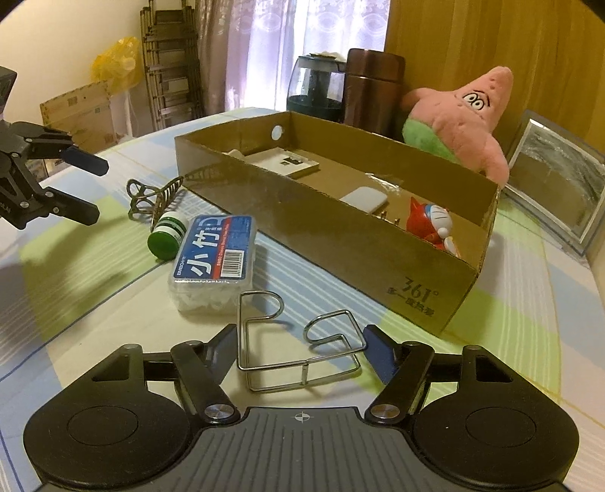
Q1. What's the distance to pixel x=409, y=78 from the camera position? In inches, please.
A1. In camera coordinates, pixel x=409, y=78 has a depth of 18in.

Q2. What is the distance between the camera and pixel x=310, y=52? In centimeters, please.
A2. In this image, the depth of pixel x=310, y=52 is roughly 126cm.

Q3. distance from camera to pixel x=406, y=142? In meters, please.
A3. From the lens, pixel x=406, y=142 is about 0.44m away.

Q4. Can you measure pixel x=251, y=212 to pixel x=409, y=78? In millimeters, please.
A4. Measured in 3D, the distance from pixel x=251, y=212 to pixel x=409, y=78 is 451mm.

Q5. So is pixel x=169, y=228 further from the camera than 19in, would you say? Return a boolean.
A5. false

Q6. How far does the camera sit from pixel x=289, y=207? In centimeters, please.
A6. Looking through the camera, pixel x=289, y=207 is about 22cm away.

